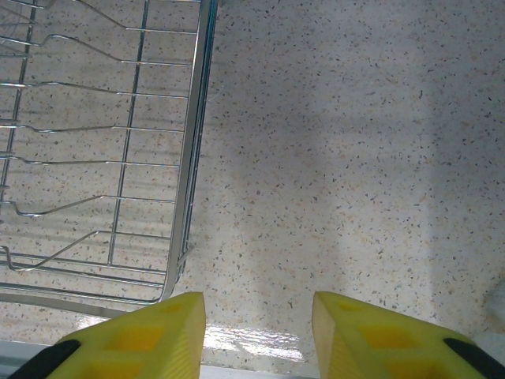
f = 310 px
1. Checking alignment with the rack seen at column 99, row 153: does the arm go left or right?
Left.
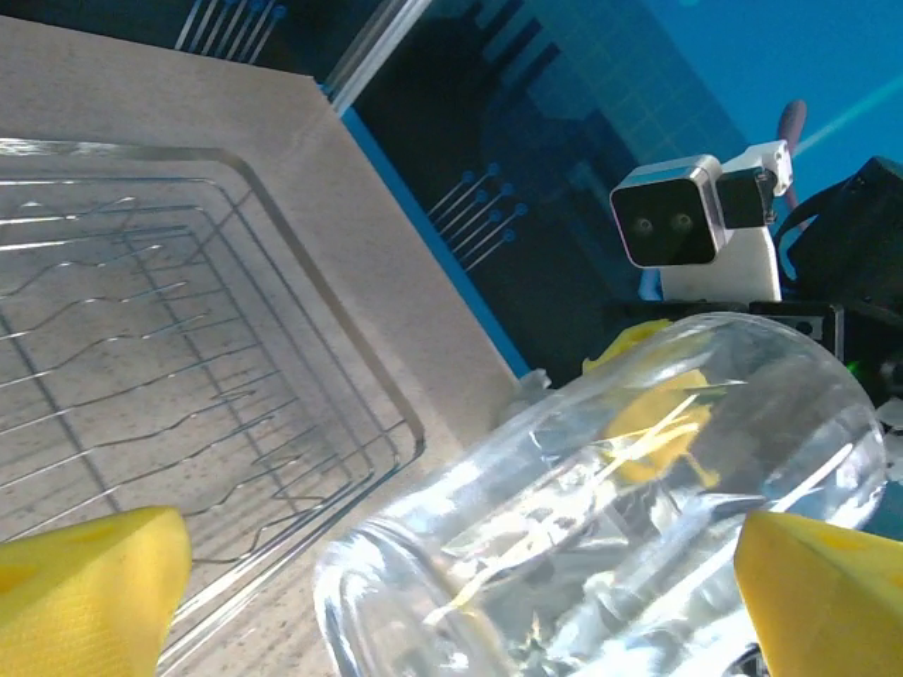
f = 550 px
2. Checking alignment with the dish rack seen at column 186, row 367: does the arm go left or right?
Left.
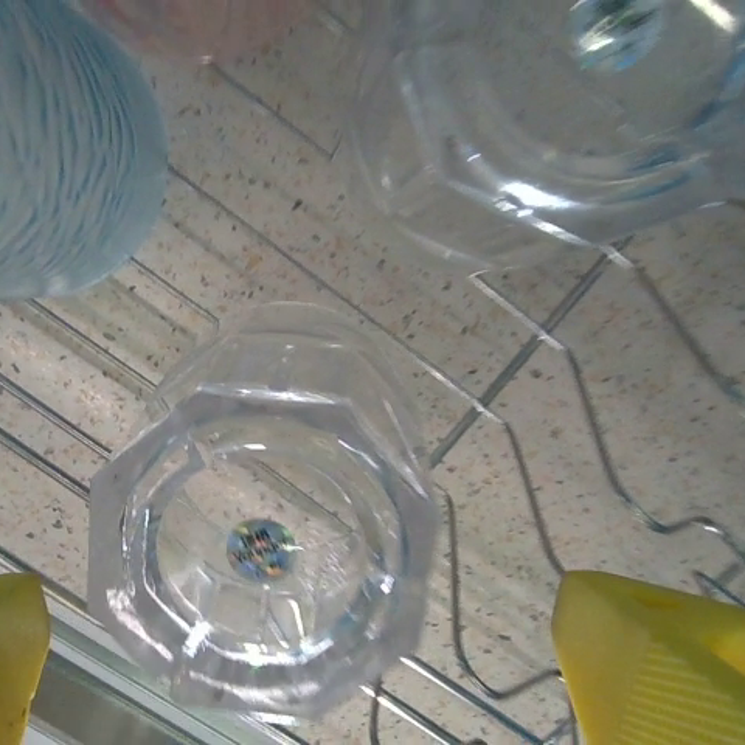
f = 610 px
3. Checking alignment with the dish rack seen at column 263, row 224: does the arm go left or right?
Left.
